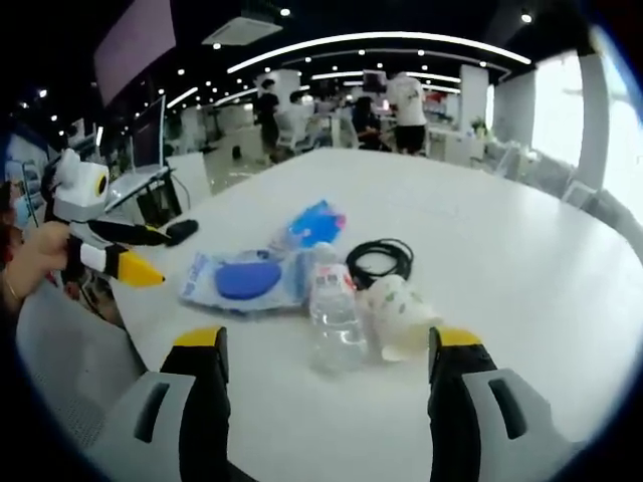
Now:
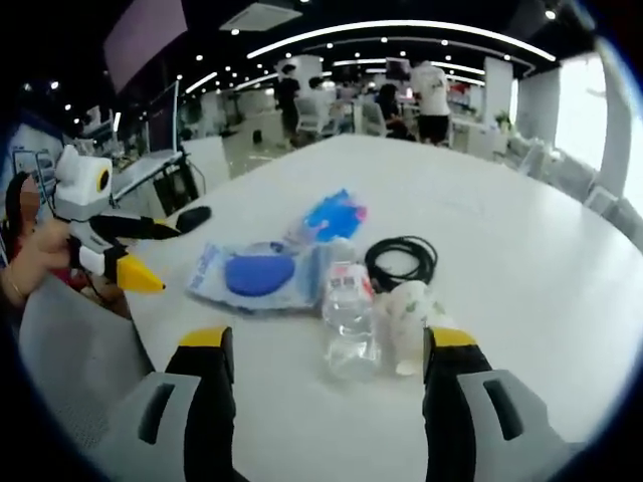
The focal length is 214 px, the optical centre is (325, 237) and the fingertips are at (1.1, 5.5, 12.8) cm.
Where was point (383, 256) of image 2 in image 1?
[363, 258]
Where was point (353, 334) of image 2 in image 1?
[339, 325]
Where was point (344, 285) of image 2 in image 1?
[328, 282]
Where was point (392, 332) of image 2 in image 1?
[374, 322]
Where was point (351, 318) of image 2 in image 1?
[336, 310]
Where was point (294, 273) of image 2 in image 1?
[281, 277]
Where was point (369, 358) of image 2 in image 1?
[355, 348]
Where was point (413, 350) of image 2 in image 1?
[395, 335]
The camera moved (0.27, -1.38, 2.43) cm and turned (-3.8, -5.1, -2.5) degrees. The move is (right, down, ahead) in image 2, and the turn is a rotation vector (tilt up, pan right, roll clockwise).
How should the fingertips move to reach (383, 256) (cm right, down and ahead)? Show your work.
Same point in image 1: (363, 258)
Lens distortion: small
With the camera's turn undone = (363, 258) rotated by (3.8, 5.1, 2.5) degrees = (382, 246)
Shift in y = 246 - 256 = -10 px
Pixels from centre = 246 - 237 = 9 px
Depth = (focal length * move down - pixels from centre * move ahead) / shift = (214 * (-1.38) - 9 * 2.43) / (-10) = (-295.32 - 21.87) / (-10) = -317.19 / (-10) = 31.7 cm
Right of the camera ≈ 8.8 cm
Down from the camera ≈ 3.0 cm
Offset = (right, down, depth) - fingertips = (8.8, 3.0, 31.7) - (1.1, 5.5, 12.8) = (7.7, -2.5, 18.9) cm
Is that point where the fingertips would close? no
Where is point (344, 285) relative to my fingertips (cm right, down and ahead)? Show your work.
Same point in image 1: (328, 282)
Lens distortion: small
With the camera's turn undone = (328, 282) rotated by (3.8, 5.1, 2.5) degrees = (345, 268)
Shift in y = 268 - 285 = -17 px
Pixels from centre = 268 - 237 = 31 px
Depth = (focal length * move down - pixels from centre * move ahead) / shift = (214 * (-1.38) - 31 * 2.43) / (-17) = (-295.32 - 75.33) / (-17) = -370.65 / (-17) = 21.8 cm
Right of the camera ≈ 1.9 cm
Down from the camera ≈ 5.1 cm
Offset = (right, down, depth) - fingertips = (1.9, 5.1, 21.8) - (1.1, 5.5, 12.8) = (0.8, -0.4, 9.0) cm
Is that point where the fingertips would close? no
